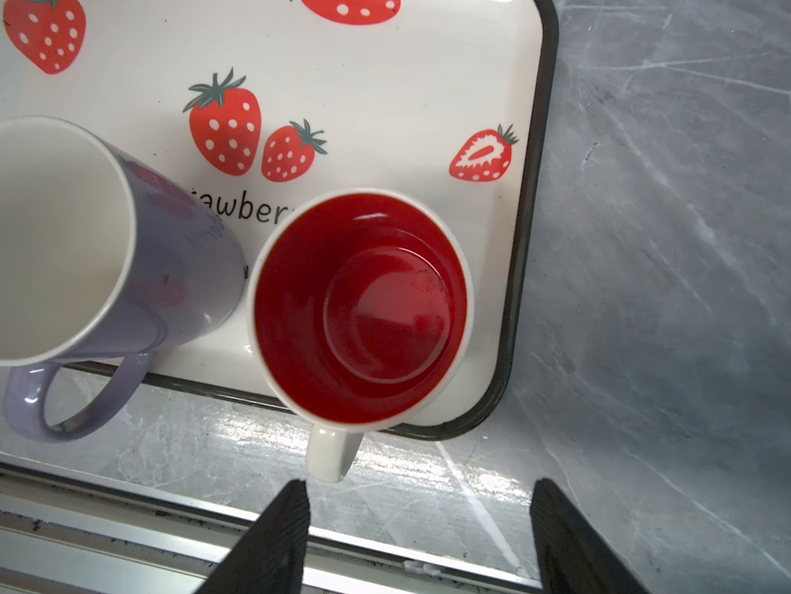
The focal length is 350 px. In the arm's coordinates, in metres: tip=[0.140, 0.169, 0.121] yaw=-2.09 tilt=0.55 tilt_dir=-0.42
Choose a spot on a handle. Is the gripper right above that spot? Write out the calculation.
Handle: at (330, 455)
Where the gripper would land: (433, 411)
Error right in the picture: about -0.040 m
Error up in the picture: about -0.005 m
Picture right, in the arm's axes = (cos(yaw), sin(yaw)) = (cos(-2.09), sin(-2.09)) = (-0.496, -0.868)
Picture up, in the arm's axes = (-sin(yaw), cos(yaw)) = (0.868, -0.496)
Move = error right * picture right + error up * picture up = -0.040 * (-0.496, -0.868) + (-0.005) * (0.868, -0.496) = (0.015, 0.037) m
Goal = tip + move = (0.140, 0.169) + (0.015, 0.037) = (0.155, 0.206) m
Length of the move = sqrt(0.015^2 + 0.037^2) = 0.040 m
Lined up (within 0.02 m)? 0.040 >= 0.02, so no
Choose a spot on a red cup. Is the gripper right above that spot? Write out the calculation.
Red cup: at (360, 306)
Where the gripper would land: (433, 411)
Error right in the picture: about -0.041 m
Error up in the picture: about 0.056 m
Picture right, in the arm's axes = (cos(yaw), sin(yaw)) = (cos(-2.09), sin(-2.09)) = (-0.496, -0.868)
Picture up, in the arm's axes = (-sin(yaw), cos(yaw)) = (0.868, -0.496)
Move = error right * picture right + error up * picture up = -0.041 * (-0.496, -0.868) + 0.056 * (0.868, -0.496) = (0.069, 0.008) m
Goal = tip + move = (0.140, 0.169) + (0.069, 0.008) = (0.209, 0.177) m
Length of the move = sqrt(0.069^2 + 0.008^2) = 0.069 m
Lined up (within 0.02 m)? 0.069 >= 0.02, so no
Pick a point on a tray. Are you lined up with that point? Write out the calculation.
Tray: at (371, 80)
Where the gripper would land: (433, 411)
Error right in the picture: about -0.037 m
Error up in the picture: about 0.191 m
Picture right, in the arm's axes = (cos(yaw), sin(yaw)) = (cos(-2.09), sin(-2.09)) = (-0.496, -0.868)
Picture up, in the arm's axes = (-sin(yaw), cos(yaw)) = (0.868, -0.496)
Move = error right * picture right + error up * picture up = -0.037 * (-0.496, -0.868) + 0.191 * (0.868, -0.496) = (0.184, -0.063) m
Goal = tip + move = (0.140, 0.169) + (0.184, -0.063) = (0.324, 0.106) m
Length of the move = sqrt(0.184^2 + (-0.063)^2) = 0.194 m
Lined up (within 0.02 m)? 0.194 >= 0.02, so no
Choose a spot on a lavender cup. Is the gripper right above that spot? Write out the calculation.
Lavender cup: at (39, 241)
Where the gripper would land: (433, 411)
Error right in the picture: about -0.181 m
Error up in the picture: about 0.082 m
Picture right, in the arm's axes = (cos(yaw), sin(yaw)) = (cos(-2.09), sin(-2.09)) = (-0.496, -0.868)
Picture up, in the arm's axes = (-sin(yaw), cos(yaw)) = (0.868, -0.496)
Move = error right * picture right + error up * picture up = -0.181 * (-0.496, -0.868) + 0.082 * (0.868, -0.496) = (0.161, 0.116) m
Goal = tip + move = (0.140, 0.169) + (0.161, 0.116) = (0.301, 0.285) m
Length of the move = sqrt(0.161^2 + 0.116^2) = 0.198 m
Lined up (within 0.02 m)? 0.198 >= 0.02, so no
